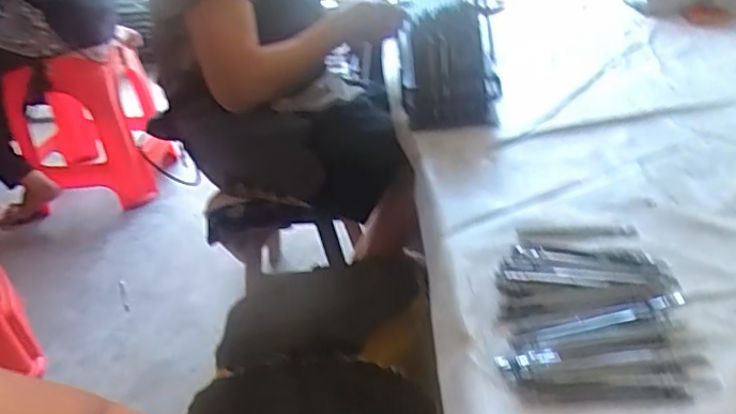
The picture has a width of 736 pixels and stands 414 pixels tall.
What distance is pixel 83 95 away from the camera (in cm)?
159.8

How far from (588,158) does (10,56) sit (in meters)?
1.44

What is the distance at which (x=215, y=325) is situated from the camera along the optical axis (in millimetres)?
1329

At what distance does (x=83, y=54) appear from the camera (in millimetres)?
1535

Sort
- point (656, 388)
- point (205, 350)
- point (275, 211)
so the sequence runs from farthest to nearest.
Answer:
1. point (205, 350)
2. point (275, 211)
3. point (656, 388)

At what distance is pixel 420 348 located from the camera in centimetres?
93.5

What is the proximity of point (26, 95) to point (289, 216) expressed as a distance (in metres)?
1.03

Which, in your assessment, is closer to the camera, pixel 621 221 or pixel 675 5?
pixel 621 221

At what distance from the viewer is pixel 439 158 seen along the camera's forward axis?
0.85 metres

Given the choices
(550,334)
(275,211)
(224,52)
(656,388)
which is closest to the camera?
(656,388)

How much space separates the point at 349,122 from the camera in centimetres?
109.2

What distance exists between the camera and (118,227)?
5.693ft

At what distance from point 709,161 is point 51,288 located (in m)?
1.55

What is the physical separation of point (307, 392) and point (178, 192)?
1039mm

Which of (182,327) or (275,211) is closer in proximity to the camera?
(275,211)

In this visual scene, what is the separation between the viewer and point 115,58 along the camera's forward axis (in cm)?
167.6

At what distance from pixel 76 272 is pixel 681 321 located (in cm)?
149.3

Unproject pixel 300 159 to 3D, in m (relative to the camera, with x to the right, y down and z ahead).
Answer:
(-0.124, -0.086, 1.106)

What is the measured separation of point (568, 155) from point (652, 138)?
0.14 m

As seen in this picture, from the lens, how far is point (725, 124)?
853 millimetres

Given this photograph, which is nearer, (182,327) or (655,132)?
(655,132)

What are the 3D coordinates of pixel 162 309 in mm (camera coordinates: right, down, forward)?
(-481, 240, 1419)

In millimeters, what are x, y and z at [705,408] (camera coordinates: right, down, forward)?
(266, 158, 466)
